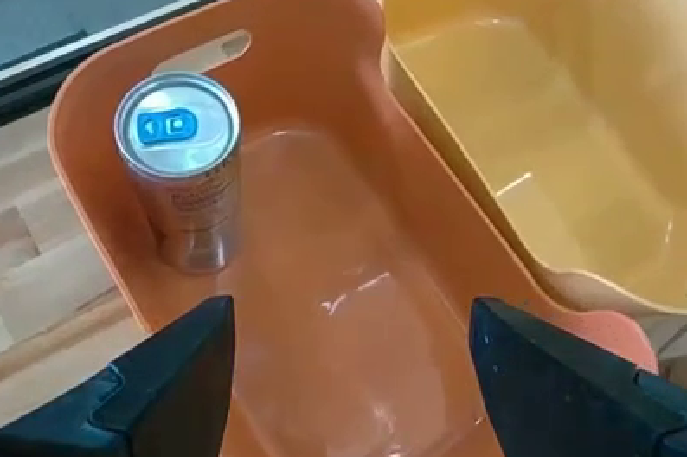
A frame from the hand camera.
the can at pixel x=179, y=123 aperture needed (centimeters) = 4.6
